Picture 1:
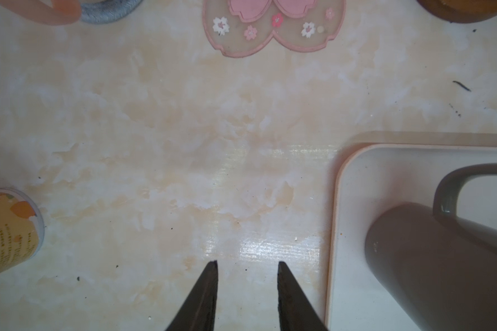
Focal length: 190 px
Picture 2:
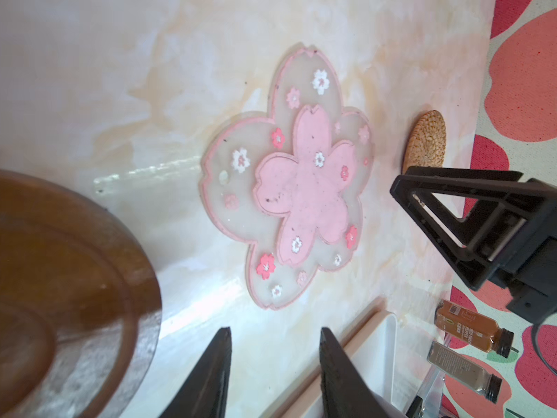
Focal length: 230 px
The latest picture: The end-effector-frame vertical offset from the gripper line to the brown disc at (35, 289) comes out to 1.2 in up.
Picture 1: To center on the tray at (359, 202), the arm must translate right.
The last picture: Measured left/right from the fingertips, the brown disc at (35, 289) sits 3.1 in to the left.
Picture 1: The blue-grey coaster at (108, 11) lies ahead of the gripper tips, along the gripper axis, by 5.4 in.
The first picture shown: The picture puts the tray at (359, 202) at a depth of 6.6 in.
